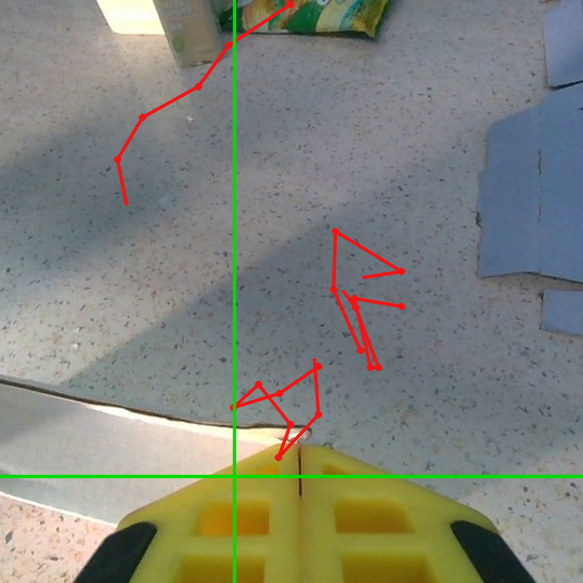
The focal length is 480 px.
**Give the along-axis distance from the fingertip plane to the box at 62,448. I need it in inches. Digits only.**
0.8

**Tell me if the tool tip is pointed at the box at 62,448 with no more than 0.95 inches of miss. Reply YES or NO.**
NO.

